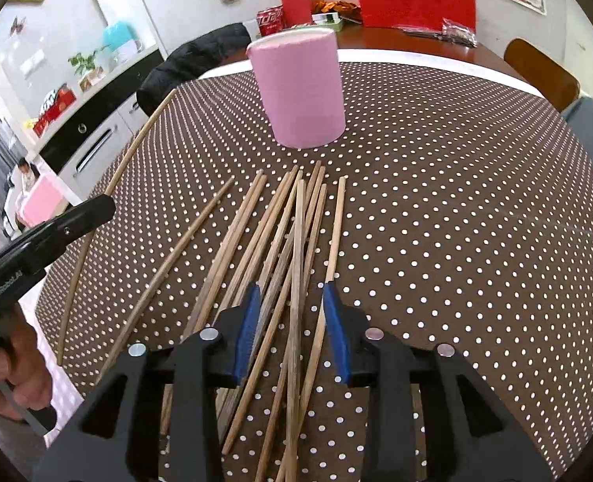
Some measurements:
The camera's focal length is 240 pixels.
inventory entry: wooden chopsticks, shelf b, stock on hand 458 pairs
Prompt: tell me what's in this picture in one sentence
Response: an open gripper with blue fingertips is over a round table with a brown and white polka dot cover, where a bunch of wooden chopsticks lies spread out in front of a pink cup.

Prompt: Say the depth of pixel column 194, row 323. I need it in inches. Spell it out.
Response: six inches

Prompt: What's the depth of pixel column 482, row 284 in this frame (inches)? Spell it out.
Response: five inches

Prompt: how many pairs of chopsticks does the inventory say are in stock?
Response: the inventory lists 458 pairs in stock.

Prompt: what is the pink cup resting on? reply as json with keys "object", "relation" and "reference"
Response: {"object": "pink cup", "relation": "on", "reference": "table with a polka dot cover"}

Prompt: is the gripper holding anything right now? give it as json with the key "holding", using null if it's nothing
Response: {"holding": null}

